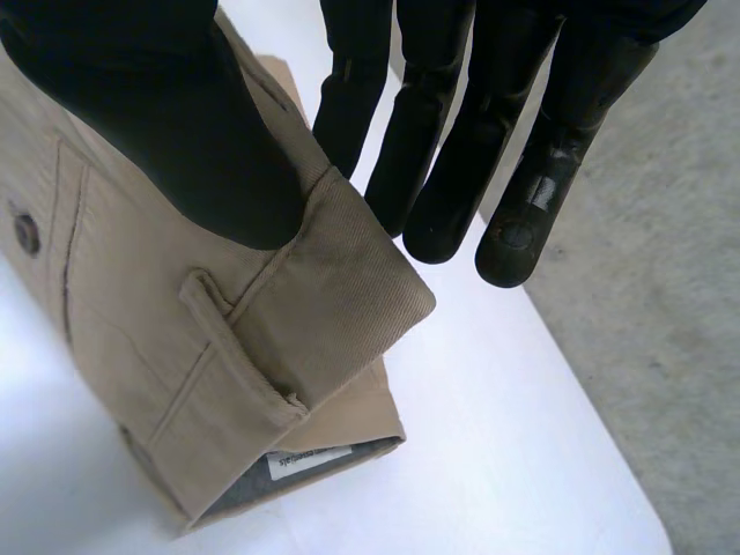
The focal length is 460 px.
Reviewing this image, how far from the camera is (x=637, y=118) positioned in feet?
1.970

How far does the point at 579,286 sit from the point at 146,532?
2.058ft

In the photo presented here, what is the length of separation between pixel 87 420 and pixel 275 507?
123 mm

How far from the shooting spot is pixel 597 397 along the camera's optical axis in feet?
2.231

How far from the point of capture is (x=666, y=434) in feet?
2.061

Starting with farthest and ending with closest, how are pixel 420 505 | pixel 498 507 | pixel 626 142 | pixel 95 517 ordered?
pixel 626 142 > pixel 498 507 > pixel 420 505 > pixel 95 517

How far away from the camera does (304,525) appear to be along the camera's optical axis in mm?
293

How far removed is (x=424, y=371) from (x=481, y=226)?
0.354 meters

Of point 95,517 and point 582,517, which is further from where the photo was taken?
point 582,517

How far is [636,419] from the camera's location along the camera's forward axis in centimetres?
65.0

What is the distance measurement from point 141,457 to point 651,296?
0.637 m

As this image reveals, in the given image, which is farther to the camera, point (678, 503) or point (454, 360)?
point (678, 503)

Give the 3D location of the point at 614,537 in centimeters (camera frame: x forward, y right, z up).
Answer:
(54.0, 29.8, -31.5)

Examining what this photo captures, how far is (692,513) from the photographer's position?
621 mm

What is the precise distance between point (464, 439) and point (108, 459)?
312 mm

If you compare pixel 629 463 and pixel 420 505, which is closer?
pixel 420 505

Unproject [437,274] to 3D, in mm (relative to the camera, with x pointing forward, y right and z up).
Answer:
(560, 88, -1)

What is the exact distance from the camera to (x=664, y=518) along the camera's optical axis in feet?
2.112

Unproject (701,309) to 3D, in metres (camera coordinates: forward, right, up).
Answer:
(0.585, 0.435, -0.046)

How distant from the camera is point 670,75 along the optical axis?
0.572m

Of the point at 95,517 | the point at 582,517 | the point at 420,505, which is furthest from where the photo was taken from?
the point at 582,517

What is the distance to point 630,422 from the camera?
0.655 meters

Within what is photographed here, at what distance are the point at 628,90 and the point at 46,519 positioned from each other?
0.731 meters
